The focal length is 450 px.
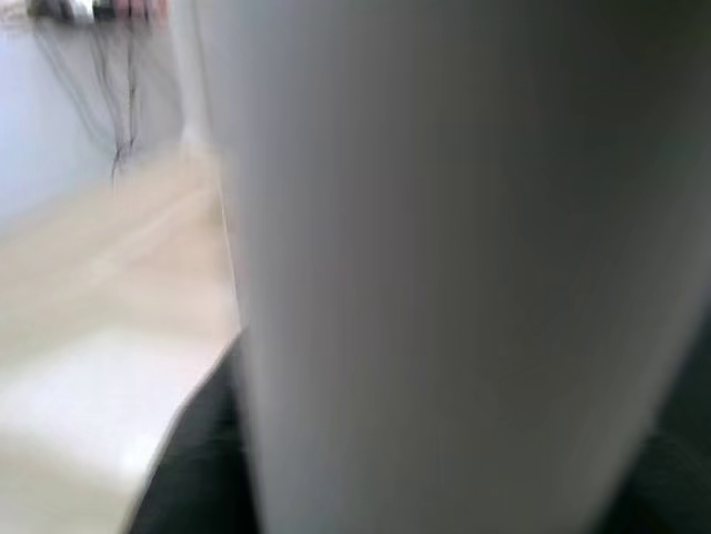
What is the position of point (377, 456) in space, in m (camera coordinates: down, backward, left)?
(0.027, -0.061, -0.003)

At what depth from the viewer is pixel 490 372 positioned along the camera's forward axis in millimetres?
53

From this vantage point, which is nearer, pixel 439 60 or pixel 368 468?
pixel 439 60

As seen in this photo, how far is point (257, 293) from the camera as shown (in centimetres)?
6.0

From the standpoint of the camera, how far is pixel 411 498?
0.209ft

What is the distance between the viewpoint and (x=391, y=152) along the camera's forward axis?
0.148ft

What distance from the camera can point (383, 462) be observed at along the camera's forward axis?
0.06 metres

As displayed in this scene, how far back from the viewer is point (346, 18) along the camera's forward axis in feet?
0.14

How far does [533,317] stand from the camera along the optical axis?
50 mm

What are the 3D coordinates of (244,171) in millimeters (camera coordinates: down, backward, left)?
(-11, -54, 13)

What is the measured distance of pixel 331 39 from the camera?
43 mm

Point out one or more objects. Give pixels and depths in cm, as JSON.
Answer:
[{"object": "leg", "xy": [444, 268], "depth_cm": 4.9}]

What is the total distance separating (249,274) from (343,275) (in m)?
0.01

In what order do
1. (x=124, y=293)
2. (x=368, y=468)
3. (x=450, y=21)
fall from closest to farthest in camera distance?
(x=450, y=21)
(x=368, y=468)
(x=124, y=293)

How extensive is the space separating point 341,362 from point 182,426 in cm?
3.0

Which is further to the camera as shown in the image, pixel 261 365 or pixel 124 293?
pixel 124 293
